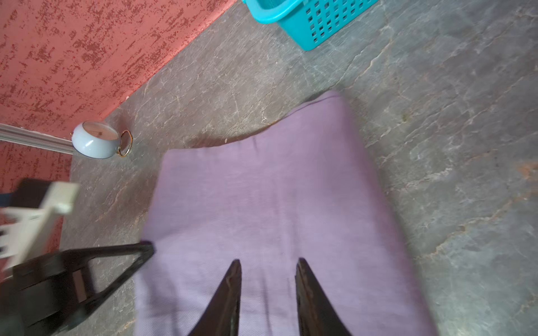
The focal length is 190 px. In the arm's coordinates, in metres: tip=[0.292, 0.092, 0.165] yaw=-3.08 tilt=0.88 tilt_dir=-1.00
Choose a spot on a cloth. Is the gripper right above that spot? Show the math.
Cloth: at (269, 198)
Going straight down, the gripper lands at: (330, 241)
Error right in the image ≈ -0.060 m
Error up in the image ≈ 0.047 m
Image right, in the arm's axes = (cos(yaw), sin(yaw)) = (cos(-3.08), sin(-3.08)) = (-0.998, -0.062)
Image up, in the arm's axes = (-sin(yaw), cos(yaw)) = (0.062, -0.998)
Move = error right × image right + error up × image up = -0.060 × (-0.998, -0.062) + 0.047 × (0.062, -0.998) = (0.063, -0.043) m
Goal = tip + move = (0.292, 0.092) + (0.063, -0.043) = (0.355, 0.049) m
Length of the move = √(0.063² + (-0.043)²) = 0.076 m
Lined up (within 0.02 m)? 0.076 ≥ 0.02, so no
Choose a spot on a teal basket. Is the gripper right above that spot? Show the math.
Teal basket: at (311, 20)
Going straight down, the gripper lands at: (330, 241)
Error right in the image ≈ 0.012 m (as if seen from straight overhead; perspective puts the point's pixel left of the landing spot)
Error up in the image ≈ 0.243 m
Image right, in the arm's axes = (cos(yaw), sin(yaw)) = (cos(-3.08), sin(-3.08)) = (-0.998, -0.062)
Image up, in the arm's axes = (-sin(yaw), cos(yaw)) = (0.062, -0.998)
Move = error right × image right + error up × image up = 0.012 × (-0.998, -0.062) + 0.243 × (0.062, -0.998) = (0.003, -0.243) m
Goal = tip + move = (0.292, 0.092) + (0.003, -0.243) = (0.295, -0.151) m
Length of the move = √(0.003² + (-0.243)²) = 0.243 m
Lined up (within 0.02 m)? 0.243 ≥ 0.02, so no
